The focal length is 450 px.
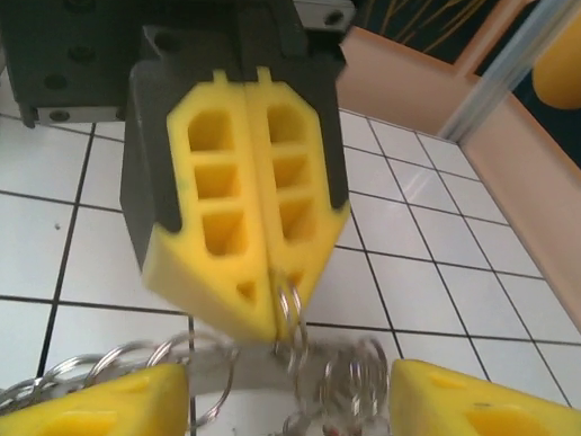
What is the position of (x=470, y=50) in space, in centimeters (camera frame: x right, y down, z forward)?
(30.4, -28.4, 76.0)

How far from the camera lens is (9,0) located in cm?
9.3

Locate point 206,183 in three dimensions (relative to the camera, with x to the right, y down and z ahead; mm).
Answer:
(-20, -8, 103)

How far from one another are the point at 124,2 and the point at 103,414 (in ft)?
0.286

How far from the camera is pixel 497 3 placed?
709 mm

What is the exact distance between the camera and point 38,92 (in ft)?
0.384

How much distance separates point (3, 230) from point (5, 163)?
0.250 ft

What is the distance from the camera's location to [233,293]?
100mm

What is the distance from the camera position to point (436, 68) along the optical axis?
2.534 feet

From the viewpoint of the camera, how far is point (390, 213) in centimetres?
57.5

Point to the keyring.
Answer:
(291,321)

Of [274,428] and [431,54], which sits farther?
[431,54]

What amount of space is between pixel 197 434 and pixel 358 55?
618 mm

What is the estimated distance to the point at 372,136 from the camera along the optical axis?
0.703 metres

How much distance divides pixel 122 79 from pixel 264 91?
43 mm

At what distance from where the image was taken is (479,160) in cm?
82.4

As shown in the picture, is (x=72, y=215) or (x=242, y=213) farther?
(x=72, y=215)

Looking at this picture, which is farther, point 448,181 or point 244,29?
point 448,181
